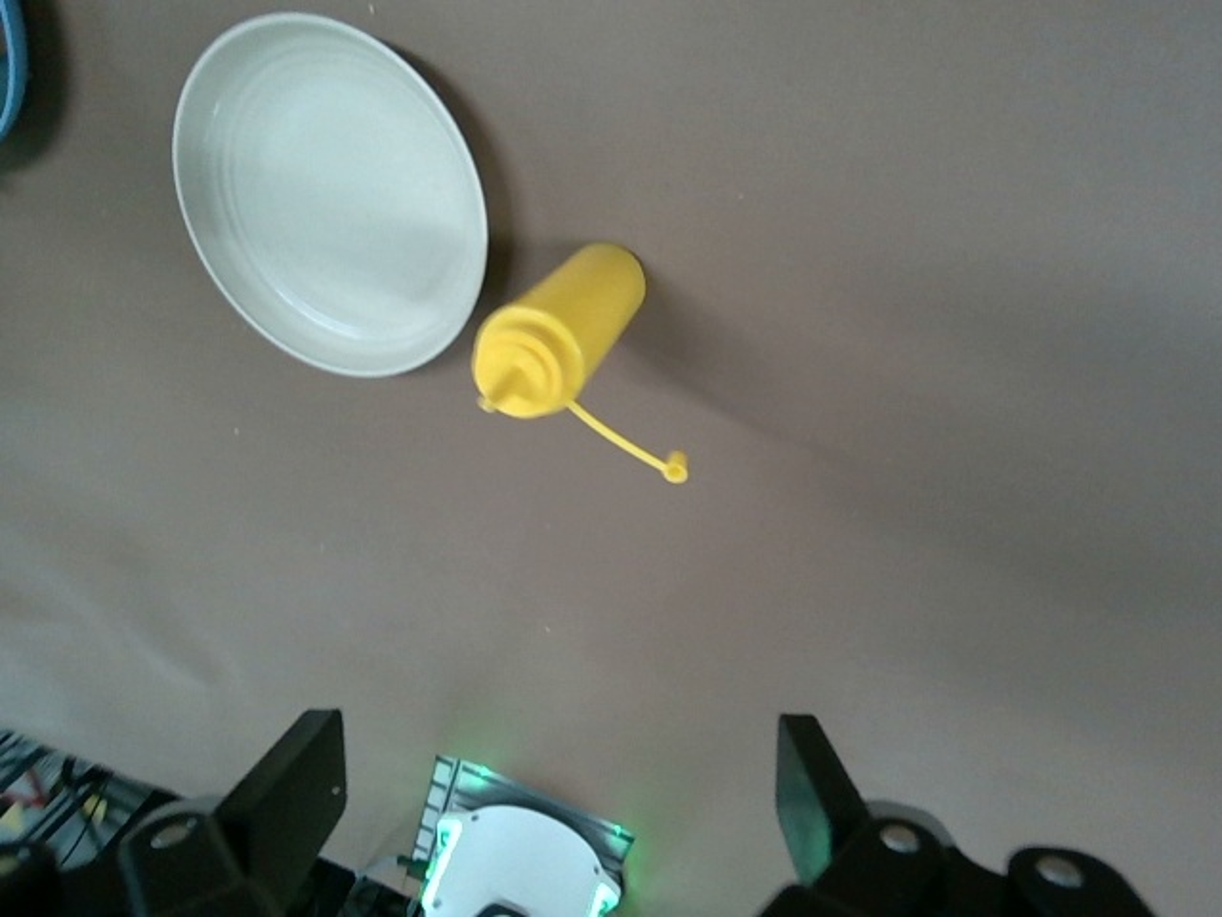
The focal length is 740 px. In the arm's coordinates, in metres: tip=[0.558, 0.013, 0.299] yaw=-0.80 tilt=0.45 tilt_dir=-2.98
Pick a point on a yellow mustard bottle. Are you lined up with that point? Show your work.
Yellow mustard bottle: at (545, 342)
Spot straight below the gripper: (732, 331)
Gap right in the picture ≈ -0.060 m
Gap up in the picture ≈ 0.033 m
Picture right, in the arm's axes = (cos(yaw), sin(yaw)) = (cos(-0.80), sin(-0.80)) = (0.697, -0.717)
Picture up, in the arm's axes = (-sin(yaw), cos(yaw)) = (0.717, 0.697)
Move = gap right × picture right + gap up × picture up = -0.060 × (0.697, -0.717) + 0.033 × (0.717, 0.697) = (-0.018, 0.066) m
New position = tip + move = (0.558, 0.013) + (-0.018, 0.066) = (0.540, 0.079) m
Distance to move = √((-0.018)² + 0.066²) = 0.068 m
Lined up (within 0.02 m)? 0.068 ≥ 0.02, so no
